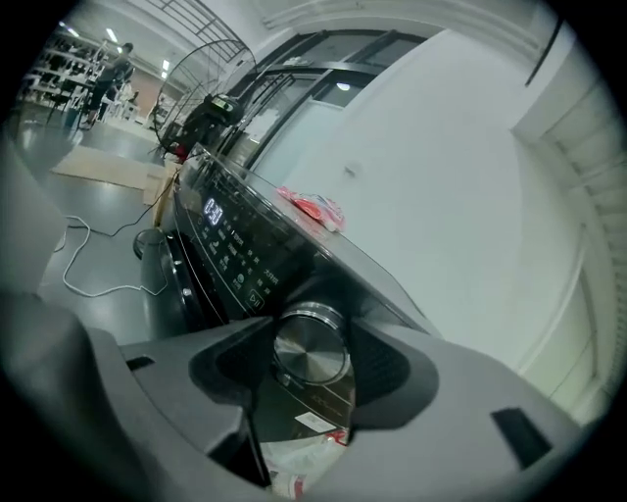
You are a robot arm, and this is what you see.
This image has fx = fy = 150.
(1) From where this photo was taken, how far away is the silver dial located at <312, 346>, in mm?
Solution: 89mm, roughly.
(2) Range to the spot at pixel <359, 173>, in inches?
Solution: The depth is 32.8in.
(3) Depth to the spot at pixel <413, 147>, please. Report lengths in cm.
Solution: Depth: 69.5cm.
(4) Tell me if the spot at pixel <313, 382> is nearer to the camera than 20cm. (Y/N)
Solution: Y
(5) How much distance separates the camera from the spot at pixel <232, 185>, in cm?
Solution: Approximately 13.1cm.
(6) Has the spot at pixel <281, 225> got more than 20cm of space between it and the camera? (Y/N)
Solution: N
